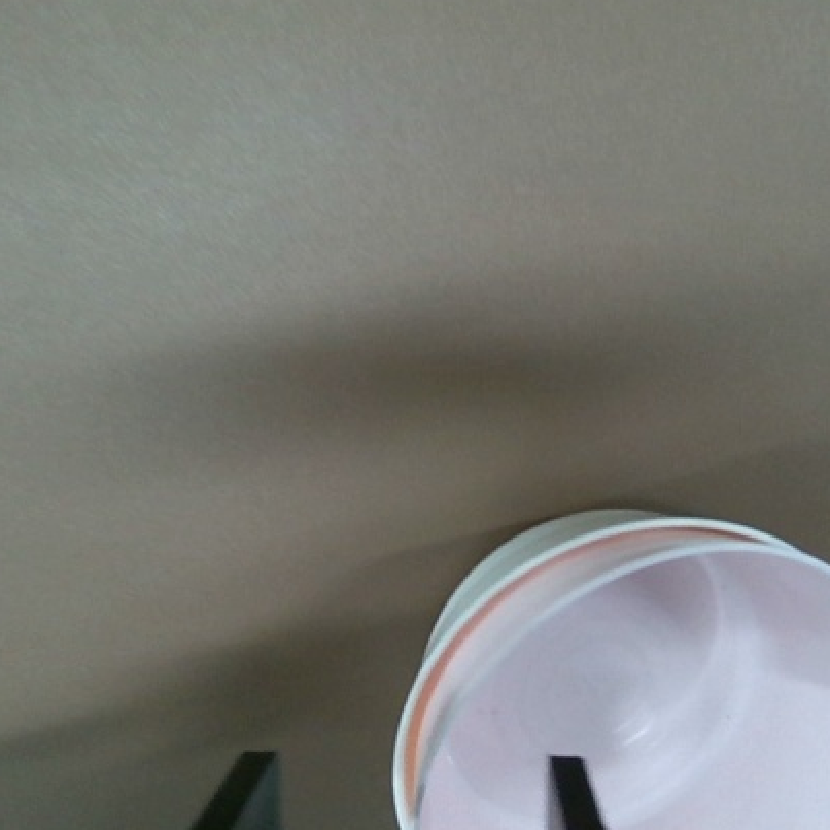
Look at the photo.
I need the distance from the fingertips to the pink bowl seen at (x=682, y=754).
approx 3.5in
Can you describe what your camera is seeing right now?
A stack of nested bowls, with a pale pink one on top, sits at the lower right of a plain brownish-grey surface, with the dark tips of my gripper at the bottom edge.
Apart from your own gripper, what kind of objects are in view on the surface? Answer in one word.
Bowls
